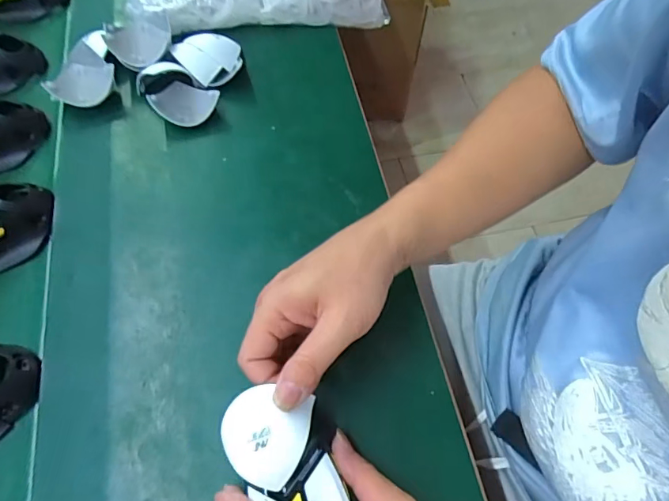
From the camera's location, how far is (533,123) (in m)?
0.33

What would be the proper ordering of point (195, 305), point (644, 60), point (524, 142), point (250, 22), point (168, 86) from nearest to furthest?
point (644, 60), point (524, 142), point (195, 305), point (168, 86), point (250, 22)

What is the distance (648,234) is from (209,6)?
480 millimetres

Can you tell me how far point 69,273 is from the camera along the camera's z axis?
389 millimetres

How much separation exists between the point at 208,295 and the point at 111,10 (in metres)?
0.41

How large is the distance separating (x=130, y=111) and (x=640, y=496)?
54.2 cm

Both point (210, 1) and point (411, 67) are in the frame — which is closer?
point (210, 1)

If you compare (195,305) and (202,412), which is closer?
(202,412)

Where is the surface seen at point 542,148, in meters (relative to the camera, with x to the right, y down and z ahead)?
(0.149, -0.073, 0.327)

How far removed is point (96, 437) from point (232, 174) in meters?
0.24

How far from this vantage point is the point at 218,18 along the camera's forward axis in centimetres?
51.4

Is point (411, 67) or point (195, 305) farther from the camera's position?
point (411, 67)

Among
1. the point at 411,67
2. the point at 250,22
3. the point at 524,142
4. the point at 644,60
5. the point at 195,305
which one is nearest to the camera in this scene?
the point at 644,60

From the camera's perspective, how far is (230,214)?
0.41 meters

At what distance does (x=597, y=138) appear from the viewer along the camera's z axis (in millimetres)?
315

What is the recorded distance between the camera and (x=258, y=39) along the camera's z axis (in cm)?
51.6

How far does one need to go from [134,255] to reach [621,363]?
0.37 m

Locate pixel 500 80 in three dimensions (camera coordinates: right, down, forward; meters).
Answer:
(0.519, -0.529, 1.421)

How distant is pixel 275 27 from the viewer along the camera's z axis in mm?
525

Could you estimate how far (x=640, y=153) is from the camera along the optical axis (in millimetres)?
279

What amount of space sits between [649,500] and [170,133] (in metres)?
0.47

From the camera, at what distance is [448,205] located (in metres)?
0.32

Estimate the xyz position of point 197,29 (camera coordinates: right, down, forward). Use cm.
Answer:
(-15.6, -25.2, 52.0)
